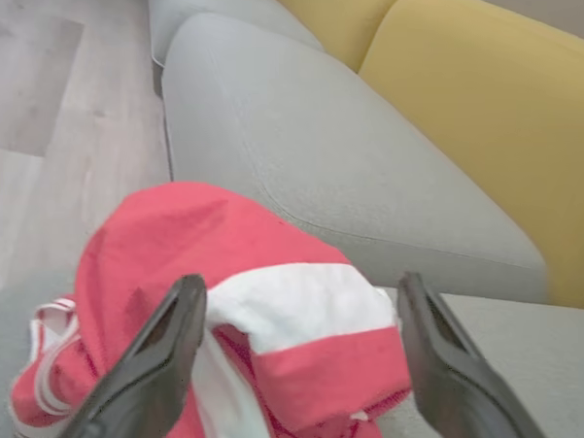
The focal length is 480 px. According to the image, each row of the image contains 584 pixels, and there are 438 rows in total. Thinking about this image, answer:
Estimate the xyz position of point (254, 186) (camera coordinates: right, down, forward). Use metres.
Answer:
(-0.051, -0.043, 0.660)

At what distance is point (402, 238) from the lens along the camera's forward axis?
65.6 cm

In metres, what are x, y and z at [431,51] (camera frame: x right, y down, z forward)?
(0.385, -0.458, 1.323)

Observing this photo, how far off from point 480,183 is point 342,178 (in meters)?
0.49

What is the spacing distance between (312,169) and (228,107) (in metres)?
0.26

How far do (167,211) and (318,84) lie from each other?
36.53 inches

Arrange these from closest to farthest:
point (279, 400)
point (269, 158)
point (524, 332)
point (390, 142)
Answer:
1. point (279, 400)
2. point (524, 332)
3. point (269, 158)
4. point (390, 142)

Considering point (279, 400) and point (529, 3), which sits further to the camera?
point (529, 3)

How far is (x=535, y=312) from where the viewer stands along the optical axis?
0.58m

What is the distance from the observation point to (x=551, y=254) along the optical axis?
34.01 inches

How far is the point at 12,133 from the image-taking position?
1169 mm

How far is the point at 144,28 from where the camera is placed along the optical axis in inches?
92.50

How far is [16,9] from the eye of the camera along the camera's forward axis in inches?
74.98

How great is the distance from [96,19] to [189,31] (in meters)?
1.07

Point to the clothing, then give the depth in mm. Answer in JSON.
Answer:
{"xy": [259, 250], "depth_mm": 237}

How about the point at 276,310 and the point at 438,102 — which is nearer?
the point at 276,310

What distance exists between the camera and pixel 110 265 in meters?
0.23

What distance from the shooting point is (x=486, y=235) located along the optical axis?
30.38 inches
